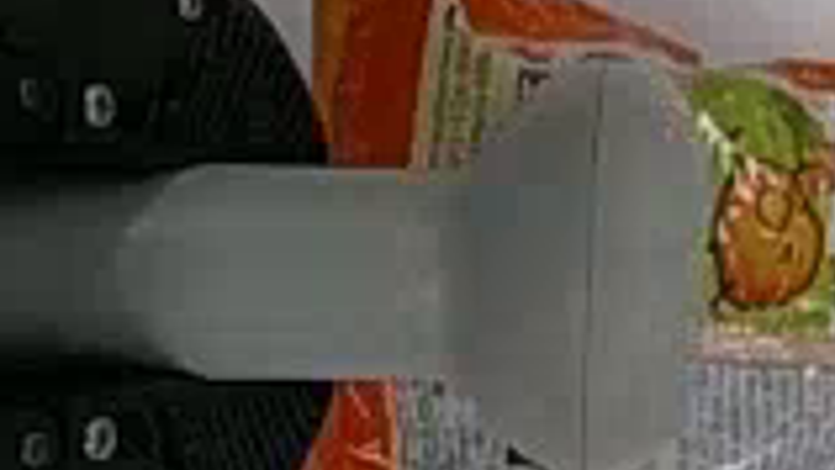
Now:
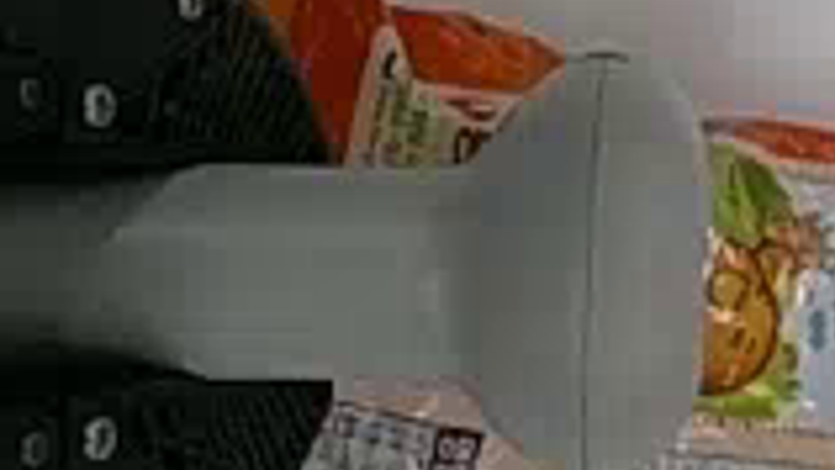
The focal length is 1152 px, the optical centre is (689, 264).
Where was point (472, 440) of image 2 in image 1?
hidden
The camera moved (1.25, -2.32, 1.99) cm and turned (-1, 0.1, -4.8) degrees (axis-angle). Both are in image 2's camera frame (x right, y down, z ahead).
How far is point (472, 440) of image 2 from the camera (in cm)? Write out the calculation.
In image 1: hidden, so can't triangulate
Estimated depth ≈ 24.2 cm
